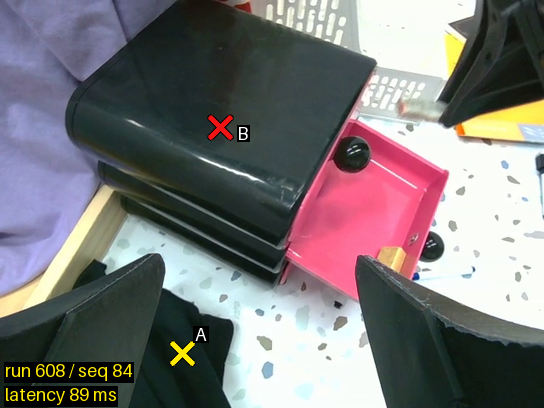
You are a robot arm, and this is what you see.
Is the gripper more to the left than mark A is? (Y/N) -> N.
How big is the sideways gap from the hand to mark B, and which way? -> 0.032 metres to the left.
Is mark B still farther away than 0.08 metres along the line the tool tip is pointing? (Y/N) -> Y.
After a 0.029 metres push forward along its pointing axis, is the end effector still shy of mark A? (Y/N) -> N.
